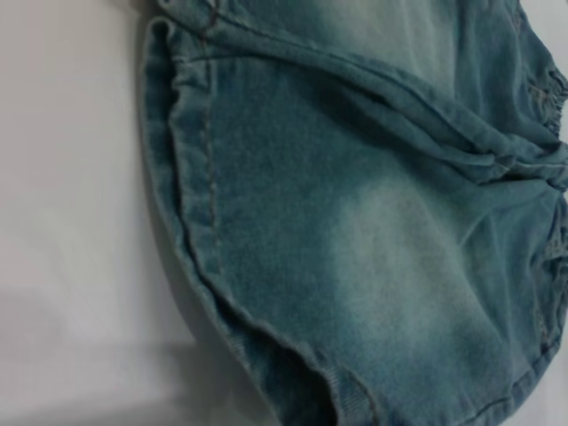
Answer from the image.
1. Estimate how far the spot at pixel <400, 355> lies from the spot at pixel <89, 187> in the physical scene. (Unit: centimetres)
18
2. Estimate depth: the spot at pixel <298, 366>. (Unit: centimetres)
20
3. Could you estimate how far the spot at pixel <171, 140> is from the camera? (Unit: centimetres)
17
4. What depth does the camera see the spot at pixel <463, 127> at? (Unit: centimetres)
28
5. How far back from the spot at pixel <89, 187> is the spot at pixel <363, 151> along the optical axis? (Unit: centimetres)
11
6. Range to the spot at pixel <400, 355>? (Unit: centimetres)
27
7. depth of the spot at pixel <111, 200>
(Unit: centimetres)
16
